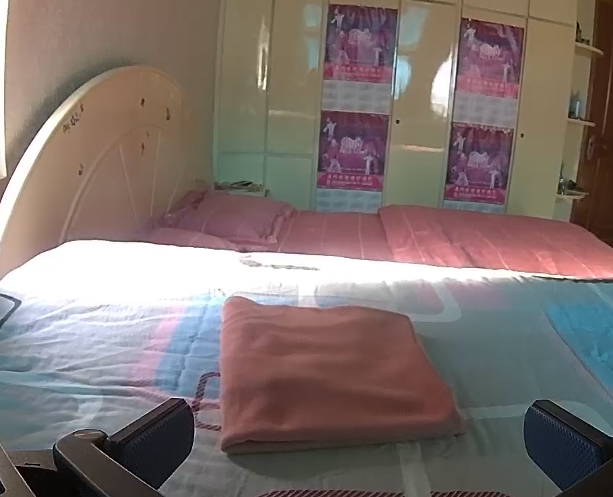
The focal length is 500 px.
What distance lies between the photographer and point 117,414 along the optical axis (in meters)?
0.49

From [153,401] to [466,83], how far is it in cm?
275.8

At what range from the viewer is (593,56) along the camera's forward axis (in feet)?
9.86

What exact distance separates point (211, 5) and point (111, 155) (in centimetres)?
146.3

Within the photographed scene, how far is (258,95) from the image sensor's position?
2850mm

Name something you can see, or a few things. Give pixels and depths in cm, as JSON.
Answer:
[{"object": "blue patterned bedsheet", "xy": [597, 356], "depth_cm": 64.7}, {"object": "soft pink cloth", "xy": [331, 373], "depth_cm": 54.6}]

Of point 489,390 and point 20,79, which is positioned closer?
point 489,390

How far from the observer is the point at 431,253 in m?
1.73

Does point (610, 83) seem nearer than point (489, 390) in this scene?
No

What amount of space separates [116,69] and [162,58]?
614mm

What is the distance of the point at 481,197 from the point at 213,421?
279.5 cm

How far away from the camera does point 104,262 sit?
2.886 ft

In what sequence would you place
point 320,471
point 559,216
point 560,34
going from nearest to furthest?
1. point 320,471
2. point 560,34
3. point 559,216

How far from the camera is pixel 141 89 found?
1641 mm

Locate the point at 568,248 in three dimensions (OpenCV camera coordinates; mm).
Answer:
(1073, -14, 1890)

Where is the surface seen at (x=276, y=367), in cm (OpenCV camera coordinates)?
(-3.3, 12.8, 54.1)

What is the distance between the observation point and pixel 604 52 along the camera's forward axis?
3017 mm

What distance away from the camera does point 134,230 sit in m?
1.71
